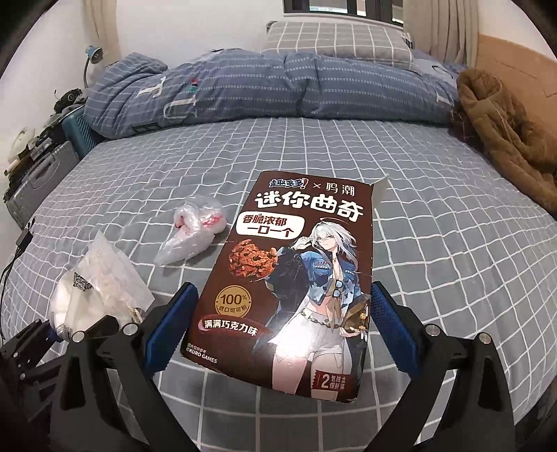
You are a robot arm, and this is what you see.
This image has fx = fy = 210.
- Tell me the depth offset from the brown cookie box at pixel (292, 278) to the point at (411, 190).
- 21.3cm
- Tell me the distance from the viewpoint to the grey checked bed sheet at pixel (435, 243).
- 23.7cm
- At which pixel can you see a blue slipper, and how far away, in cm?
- Not in the image
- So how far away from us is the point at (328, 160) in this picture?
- 40.8cm
